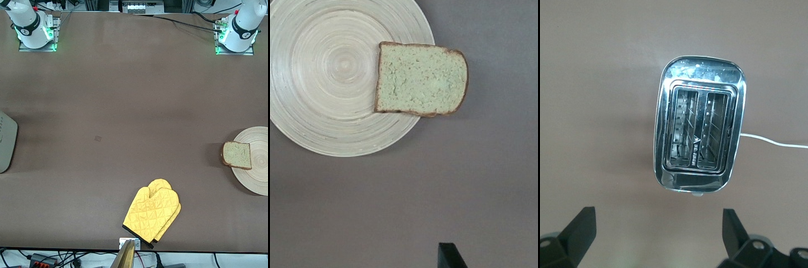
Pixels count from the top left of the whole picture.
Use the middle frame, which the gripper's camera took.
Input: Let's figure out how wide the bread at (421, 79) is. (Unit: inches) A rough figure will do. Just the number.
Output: 6
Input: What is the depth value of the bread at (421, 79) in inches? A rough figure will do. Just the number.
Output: 20
